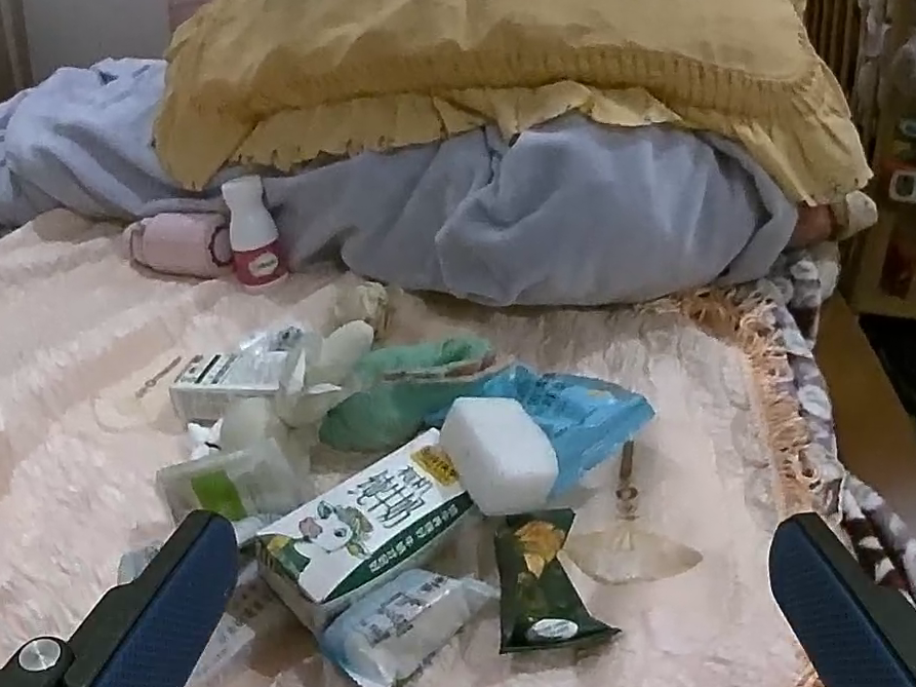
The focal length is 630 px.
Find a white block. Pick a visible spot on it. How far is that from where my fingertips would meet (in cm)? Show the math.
Where the fingertips would meet: at (499, 512), depth: about 12.9 cm
White block: at (496, 453), depth: about 29.3 cm
Ahead = object depth - fingertip depth = 29.3 - 12.9 = 16.4 cm
Right of the fingertips: about 0.0 cm
Down from the fingertips: about 1.7 cm
Distance = sqrt(ahead^2 + right^2 + down^2) = sqrt(16.4^2 + 0.0^2 + 1.7^2) = 16.5 cm
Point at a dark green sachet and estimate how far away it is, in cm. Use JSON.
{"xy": [541, 581], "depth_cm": 26.4}
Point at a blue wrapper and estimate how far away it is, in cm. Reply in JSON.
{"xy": [571, 417], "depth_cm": 33.4}
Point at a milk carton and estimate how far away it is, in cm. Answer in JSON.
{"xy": [376, 525], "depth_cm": 27.6}
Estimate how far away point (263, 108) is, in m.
0.551
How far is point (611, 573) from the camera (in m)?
0.287
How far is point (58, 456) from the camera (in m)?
0.387
